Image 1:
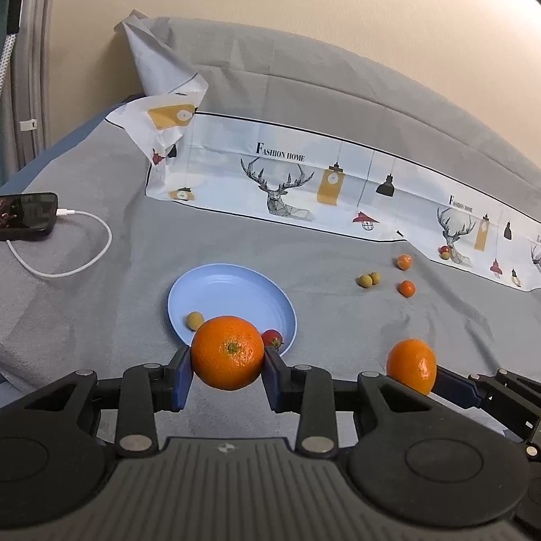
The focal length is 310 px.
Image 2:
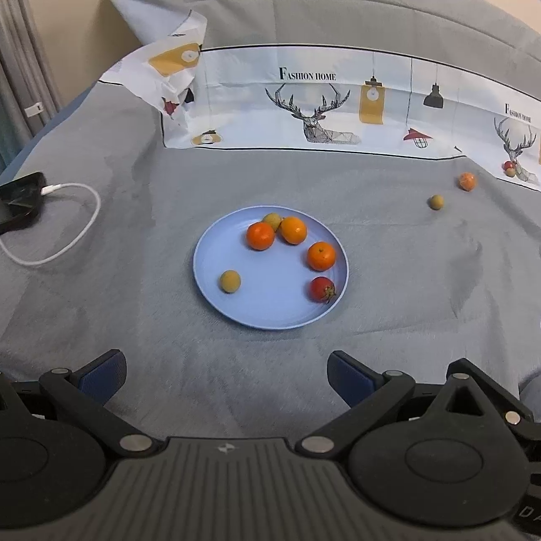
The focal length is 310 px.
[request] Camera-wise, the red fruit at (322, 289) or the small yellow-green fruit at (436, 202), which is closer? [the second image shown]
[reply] red fruit
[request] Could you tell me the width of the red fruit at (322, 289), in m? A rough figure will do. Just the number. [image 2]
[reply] 0.03
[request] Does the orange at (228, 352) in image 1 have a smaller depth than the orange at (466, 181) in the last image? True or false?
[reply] True
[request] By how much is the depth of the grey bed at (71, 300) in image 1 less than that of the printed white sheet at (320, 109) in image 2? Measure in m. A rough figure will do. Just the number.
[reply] 0.29
